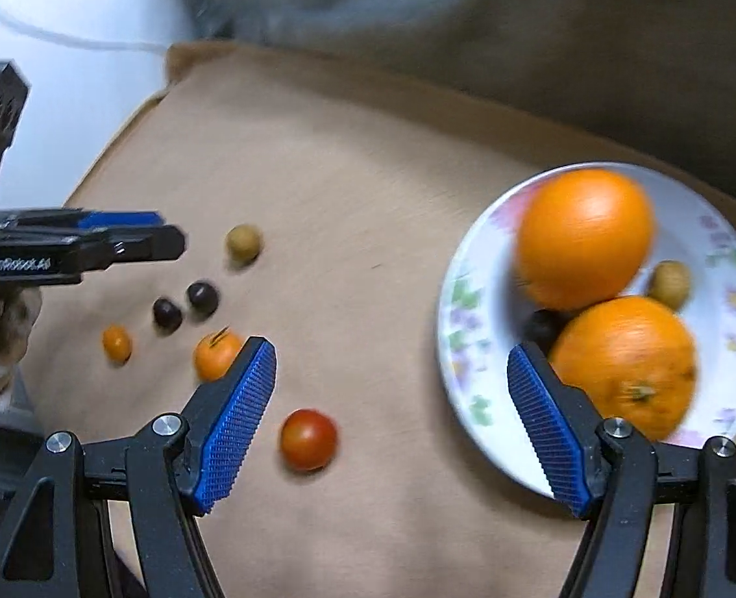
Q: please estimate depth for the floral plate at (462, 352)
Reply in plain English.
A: The depth of the floral plate at (462, 352) is 185mm.
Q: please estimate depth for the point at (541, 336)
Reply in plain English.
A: The depth of the point at (541, 336) is 178mm.
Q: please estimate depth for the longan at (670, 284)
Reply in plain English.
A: The depth of the longan at (670, 284) is 161mm.
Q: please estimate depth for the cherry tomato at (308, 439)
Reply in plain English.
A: The depth of the cherry tomato at (308, 439) is 194mm.
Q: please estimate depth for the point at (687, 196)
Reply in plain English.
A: The depth of the point at (687, 196) is 165mm.
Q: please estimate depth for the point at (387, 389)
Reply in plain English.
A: The depth of the point at (387, 389) is 215mm.
